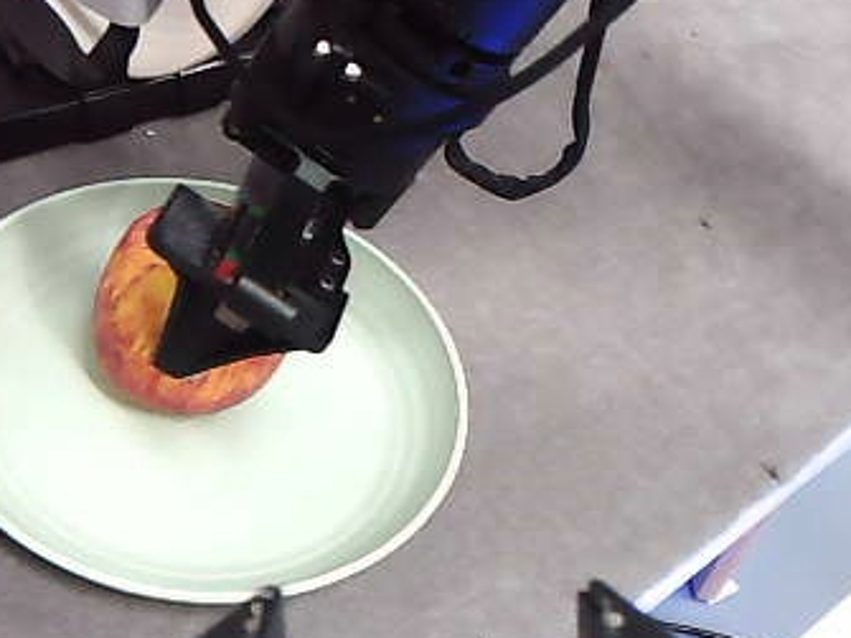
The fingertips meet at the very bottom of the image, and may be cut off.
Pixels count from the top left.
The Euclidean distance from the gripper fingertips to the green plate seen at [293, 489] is 0.298 m.
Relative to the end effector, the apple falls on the left.
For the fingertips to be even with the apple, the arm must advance 0.263 m.
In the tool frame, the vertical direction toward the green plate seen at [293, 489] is down.
